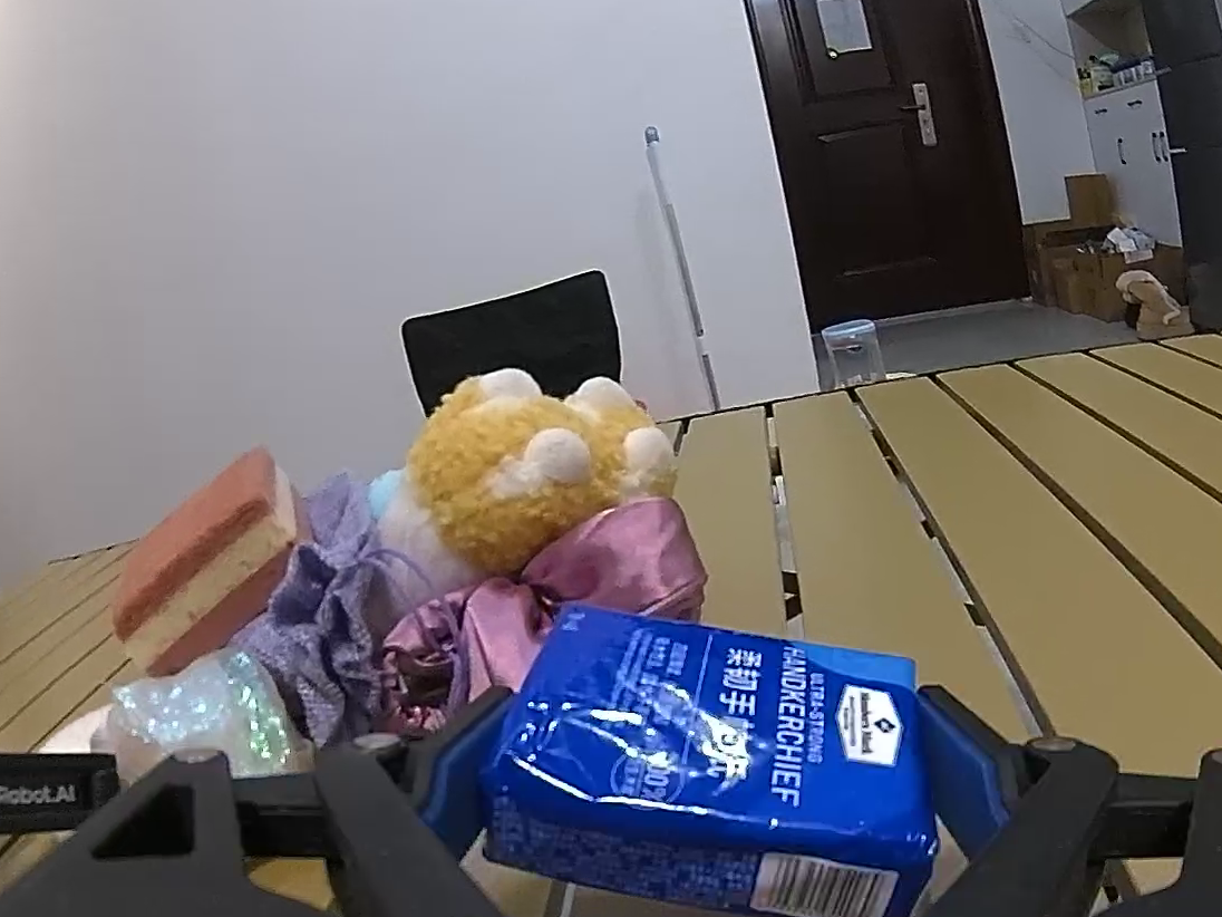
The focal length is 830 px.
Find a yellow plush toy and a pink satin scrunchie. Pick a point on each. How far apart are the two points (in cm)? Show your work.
Yellow plush toy: pixel (506, 464), depth ≈ 23.8 cm
Pink satin scrunchie: pixel (631, 560), depth ≈ 23.8 cm
Offset in the image plane ≈ 4.7 cm
Depth offset = 23.8 - 23.8 = 0.0 cm
Straight-line distance = √(offset in the image plane² + depth offset²) = √(4.7² + 0.0²) = 4.7 cm
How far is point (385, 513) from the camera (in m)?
0.252
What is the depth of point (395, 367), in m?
1.803
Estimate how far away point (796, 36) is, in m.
3.539
